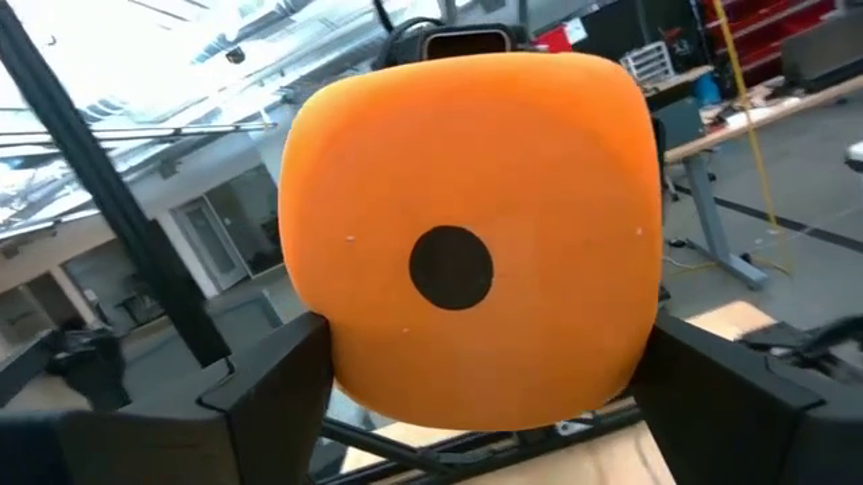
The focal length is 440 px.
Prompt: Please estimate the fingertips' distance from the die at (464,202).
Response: ~1.5in

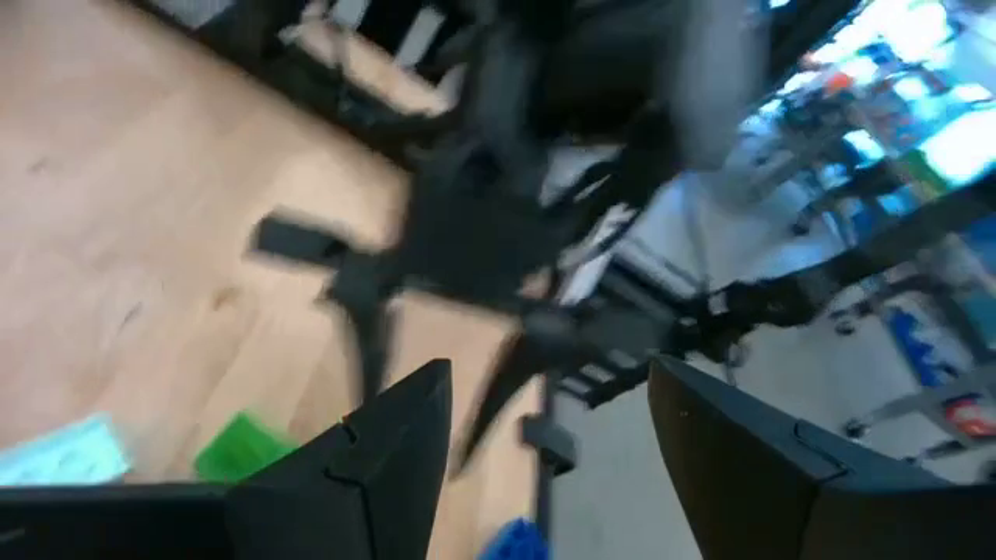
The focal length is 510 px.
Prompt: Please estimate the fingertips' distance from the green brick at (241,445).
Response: ~8.3in

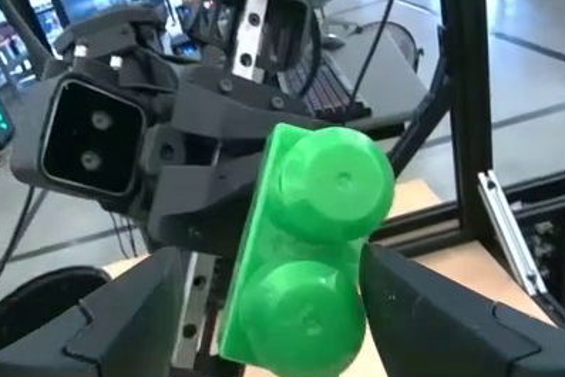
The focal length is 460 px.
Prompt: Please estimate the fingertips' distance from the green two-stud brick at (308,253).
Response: ~0.4in

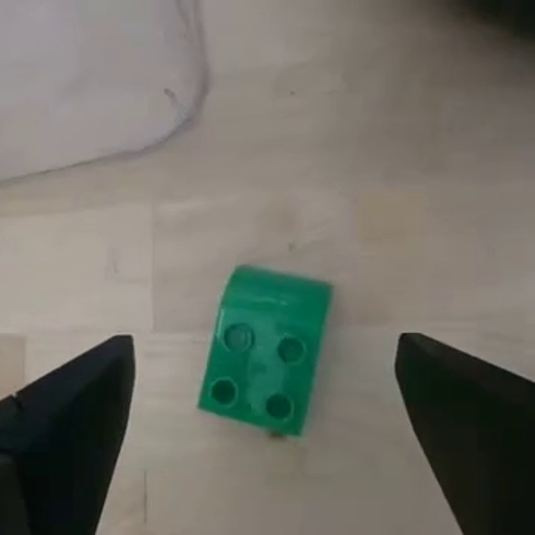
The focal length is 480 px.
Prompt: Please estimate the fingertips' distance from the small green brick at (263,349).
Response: ~1.6in

